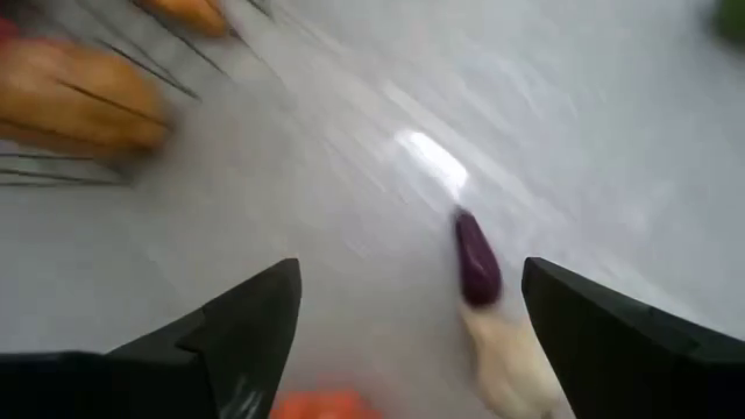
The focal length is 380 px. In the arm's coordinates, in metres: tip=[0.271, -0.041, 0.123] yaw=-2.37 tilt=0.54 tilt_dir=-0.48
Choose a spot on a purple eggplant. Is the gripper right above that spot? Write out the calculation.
Purple eggplant: at (480, 272)
Going straight down, the gripper lands at: (431, 273)
Gap right in the image ≈ 0.029 m
Gap up in the image ≈ 0.001 m
Image right, in the arm's axes = (cos(yaw), sin(yaw)) = (cos(-2.37), sin(-2.37)) = (-0.717, -0.697)
Image up, in the arm's axes = (-sin(yaw), cos(yaw)) = (0.697, -0.717)
Move = gap right × image right + gap up × image up = 0.029 × (-0.717, -0.697) + 0.001 × (0.697, -0.717) = (-0.020, -0.021) m
Target = tip + move = (0.271, -0.041) + (-0.020, -0.021) = (0.251, -0.062) m
Length of the move = √((-0.020)² + (-0.021)²) = 0.029 m
Lined up (within 0.02 m)? 0.029 ≥ 0.02, so no
